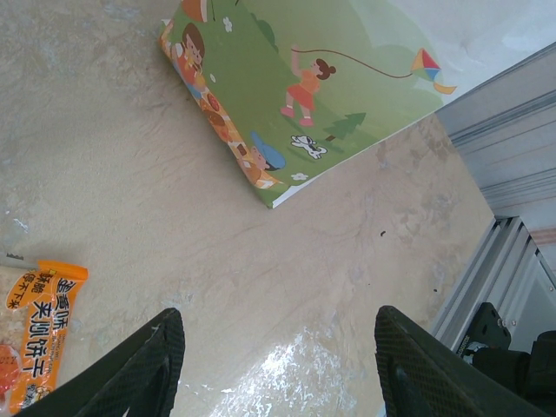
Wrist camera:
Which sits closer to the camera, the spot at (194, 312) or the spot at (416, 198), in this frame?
the spot at (194, 312)
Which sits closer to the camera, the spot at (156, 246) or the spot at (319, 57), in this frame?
the spot at (319, 57)
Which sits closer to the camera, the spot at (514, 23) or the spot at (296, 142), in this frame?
the spot at (514, 23)
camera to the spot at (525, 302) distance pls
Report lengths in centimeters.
54.3 centimeters
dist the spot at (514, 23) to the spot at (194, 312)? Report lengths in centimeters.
27.0 centimeters
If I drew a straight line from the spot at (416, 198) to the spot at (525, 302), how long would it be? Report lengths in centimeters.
27.9 centimeters
